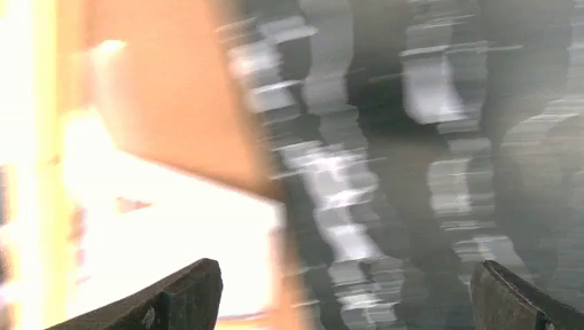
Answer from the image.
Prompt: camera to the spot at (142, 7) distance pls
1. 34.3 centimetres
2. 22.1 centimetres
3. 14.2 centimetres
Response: 2.

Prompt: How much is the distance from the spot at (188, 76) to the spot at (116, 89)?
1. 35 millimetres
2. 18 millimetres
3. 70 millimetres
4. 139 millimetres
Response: 1.

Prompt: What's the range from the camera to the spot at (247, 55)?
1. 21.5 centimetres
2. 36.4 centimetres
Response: 1.

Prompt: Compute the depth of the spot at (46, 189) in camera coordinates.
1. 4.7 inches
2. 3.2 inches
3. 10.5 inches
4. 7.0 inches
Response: 3.

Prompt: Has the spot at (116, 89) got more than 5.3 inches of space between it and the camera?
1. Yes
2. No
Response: 1.

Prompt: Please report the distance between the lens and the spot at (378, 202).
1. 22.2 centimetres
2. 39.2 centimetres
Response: 1.

